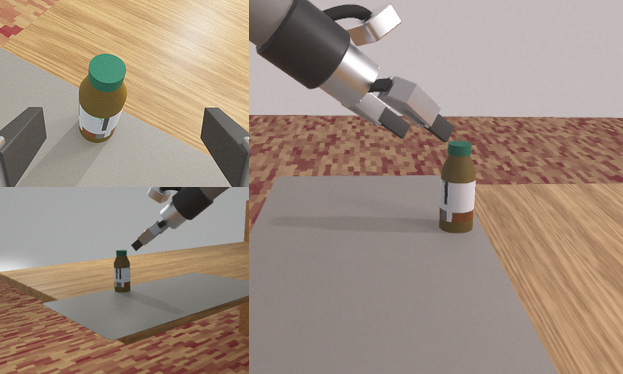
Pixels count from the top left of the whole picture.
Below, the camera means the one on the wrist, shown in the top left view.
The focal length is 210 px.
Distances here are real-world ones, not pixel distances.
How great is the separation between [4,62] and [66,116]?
118 mm

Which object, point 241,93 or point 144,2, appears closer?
point 241,93

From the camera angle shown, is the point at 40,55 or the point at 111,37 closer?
the point at 40,55

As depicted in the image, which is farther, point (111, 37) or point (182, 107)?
point (111, 37)

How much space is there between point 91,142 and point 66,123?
39mm

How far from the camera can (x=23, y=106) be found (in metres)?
0.258

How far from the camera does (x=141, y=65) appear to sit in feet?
1.084

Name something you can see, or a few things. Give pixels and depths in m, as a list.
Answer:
- bottle (102, 98): 0.176 m

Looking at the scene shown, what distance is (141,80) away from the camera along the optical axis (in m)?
0.314

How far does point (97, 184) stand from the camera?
227 millimetres

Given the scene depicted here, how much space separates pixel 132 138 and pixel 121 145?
0.70 inches

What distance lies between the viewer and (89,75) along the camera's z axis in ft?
0.552

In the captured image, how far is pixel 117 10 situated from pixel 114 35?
7.0 centimetres

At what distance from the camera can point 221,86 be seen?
1.111 feet

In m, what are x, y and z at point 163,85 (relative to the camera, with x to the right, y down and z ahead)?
(0.059, -0.013, 0.318)

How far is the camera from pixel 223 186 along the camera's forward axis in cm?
25.1

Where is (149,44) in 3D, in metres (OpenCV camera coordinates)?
(0.042, -0.084, 0.360)

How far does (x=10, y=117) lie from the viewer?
24.9 cm
